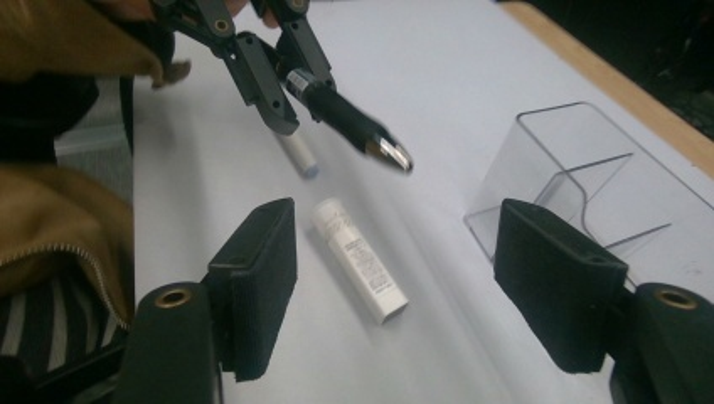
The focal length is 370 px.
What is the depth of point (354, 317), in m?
0.232
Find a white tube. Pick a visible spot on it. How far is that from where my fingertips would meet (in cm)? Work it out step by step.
Where the fingertips would meet: at (386, 223), depth ~ 11.2 cm
White tube: at (361, 260), depth ~ 23.4 cm
Ahead = object depth - fingertip depth = 23.4 - 11.2 = 12.2 cm
Right of the fingertips ~ -0.6 cm
Down from the fingertips ~ 3.1 cm
Distance = sqrt(ahead**2 + right**2 + down**2) = sqrt(12.2**2 + (-0.6)**2 + 3.1**2) = 12.6 cm
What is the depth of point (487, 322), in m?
0.240
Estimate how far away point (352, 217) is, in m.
0.281
